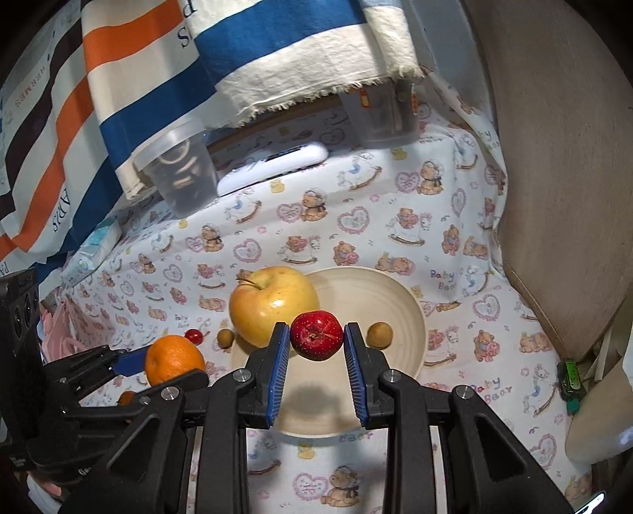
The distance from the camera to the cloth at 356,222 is 26.9 cm.
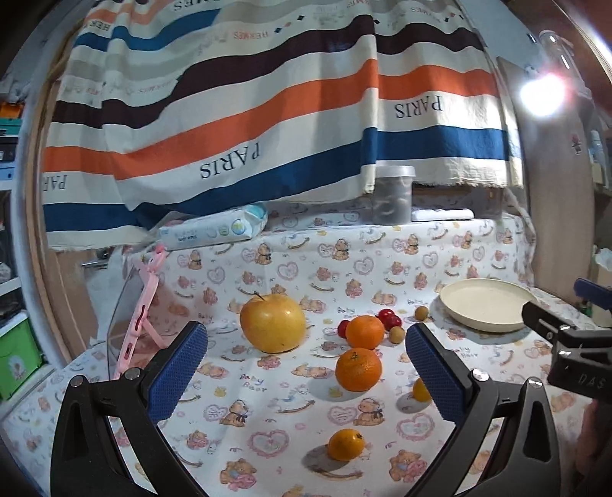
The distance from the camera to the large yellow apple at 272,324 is 28.4 cm.
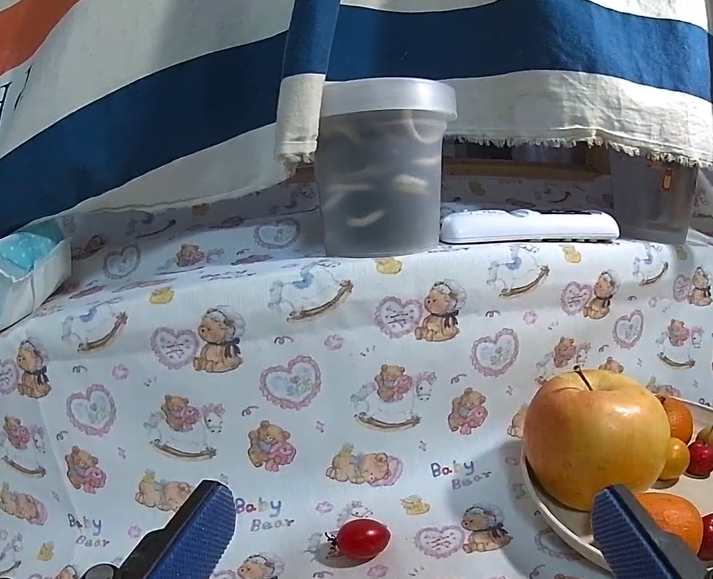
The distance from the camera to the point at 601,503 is 8.4 cm.
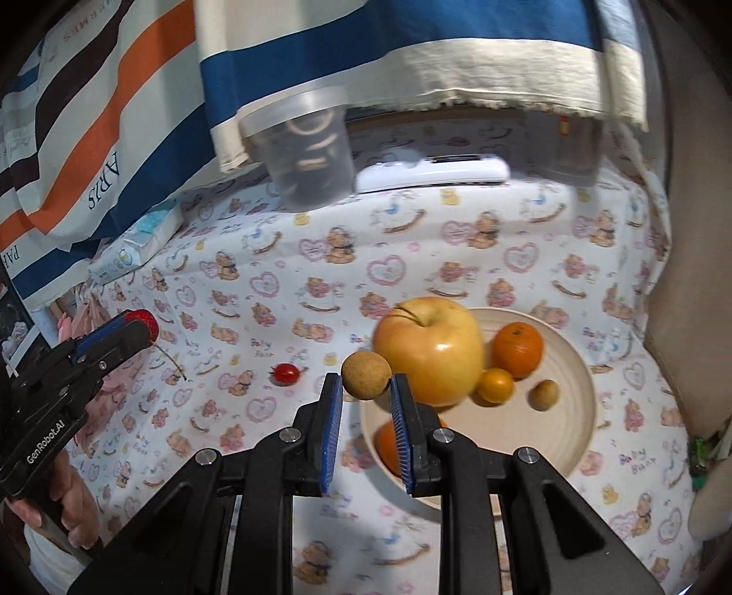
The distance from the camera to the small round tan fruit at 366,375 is 11.5 cm.
